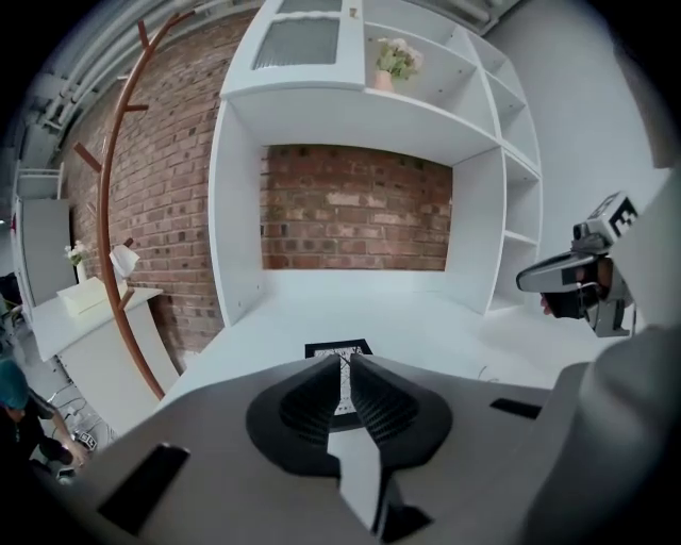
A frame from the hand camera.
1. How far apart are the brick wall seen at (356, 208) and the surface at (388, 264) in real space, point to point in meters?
0.258 m.
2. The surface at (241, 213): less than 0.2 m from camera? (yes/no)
No.
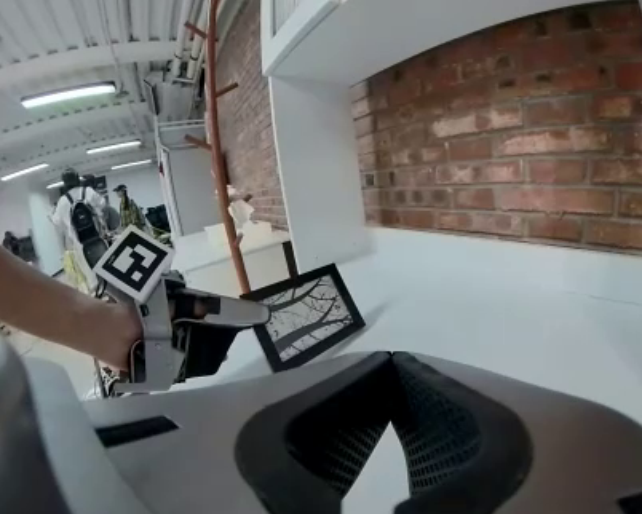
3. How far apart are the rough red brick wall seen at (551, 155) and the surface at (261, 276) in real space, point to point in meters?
1.205 m.
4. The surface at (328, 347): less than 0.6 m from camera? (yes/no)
Yes.
